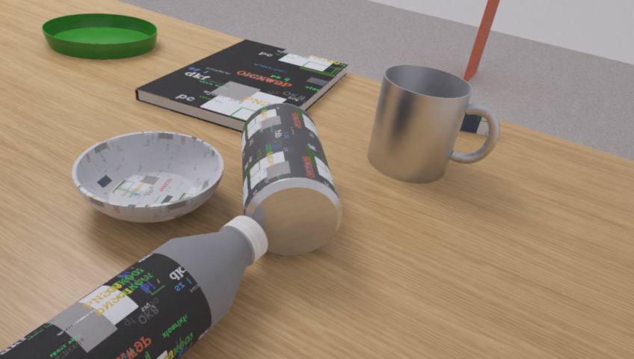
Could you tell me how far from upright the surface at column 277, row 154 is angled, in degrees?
71
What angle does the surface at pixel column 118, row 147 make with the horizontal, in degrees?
70
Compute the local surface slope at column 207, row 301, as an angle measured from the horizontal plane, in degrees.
64
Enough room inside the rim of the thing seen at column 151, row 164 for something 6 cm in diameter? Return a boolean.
True
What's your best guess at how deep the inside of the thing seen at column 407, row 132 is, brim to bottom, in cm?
8
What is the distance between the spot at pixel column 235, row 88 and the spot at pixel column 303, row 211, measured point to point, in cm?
27
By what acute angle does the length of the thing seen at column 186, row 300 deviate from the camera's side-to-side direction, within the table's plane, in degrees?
58
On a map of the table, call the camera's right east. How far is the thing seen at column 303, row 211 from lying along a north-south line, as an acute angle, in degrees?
13
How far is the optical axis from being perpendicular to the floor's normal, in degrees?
33
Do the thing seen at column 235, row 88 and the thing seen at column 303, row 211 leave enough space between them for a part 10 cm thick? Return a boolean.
False
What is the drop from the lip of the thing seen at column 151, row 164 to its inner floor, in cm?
3
